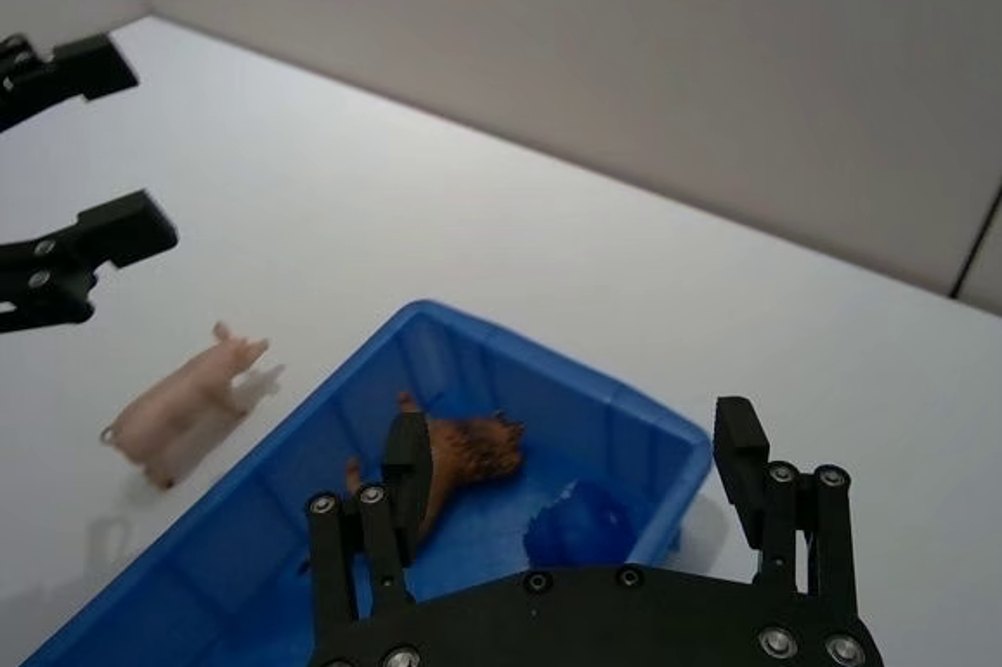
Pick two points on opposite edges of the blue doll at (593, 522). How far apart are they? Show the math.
True size ≈ 4.8 cm
Edge pixels: (528, 526), (630, 521)
Size in the image = √((630 - 528)² + (526 - 521)²) = 102 px
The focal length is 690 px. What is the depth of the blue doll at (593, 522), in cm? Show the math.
Depth = focal length × true size / size in the image = 690 × 4.8 / 102 = 32.5 cm
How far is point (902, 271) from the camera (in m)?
0.458
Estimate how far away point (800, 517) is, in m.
0.147
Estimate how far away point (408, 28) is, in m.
0.619
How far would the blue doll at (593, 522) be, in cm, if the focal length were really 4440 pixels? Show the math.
Depth = focal length × true size / size in the image = 4440 × 4.8 / 102 = 208.9 cm
